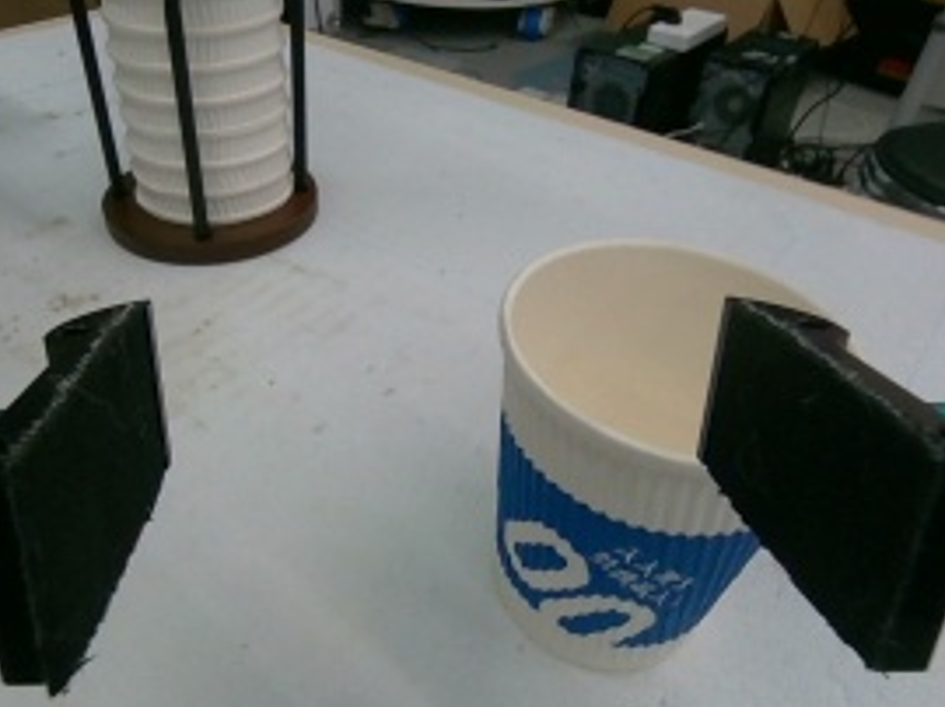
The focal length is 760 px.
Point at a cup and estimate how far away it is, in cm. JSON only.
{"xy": [624, 537], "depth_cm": 15.4}
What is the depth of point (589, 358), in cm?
20.6
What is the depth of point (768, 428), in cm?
8.9
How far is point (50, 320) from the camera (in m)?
0.318
